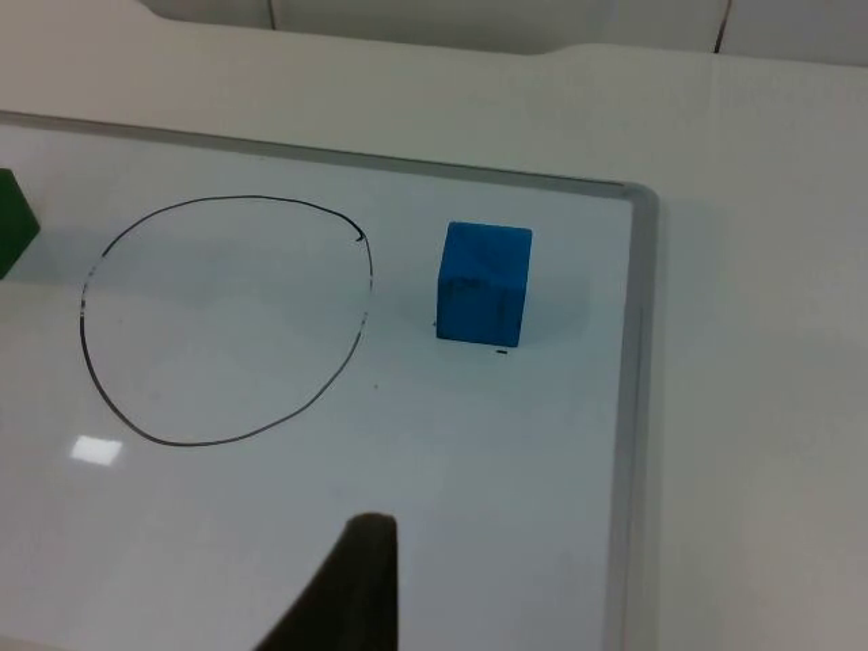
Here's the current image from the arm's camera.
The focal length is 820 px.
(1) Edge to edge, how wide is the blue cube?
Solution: 5 centimeters
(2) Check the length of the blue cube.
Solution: 7 centimeters
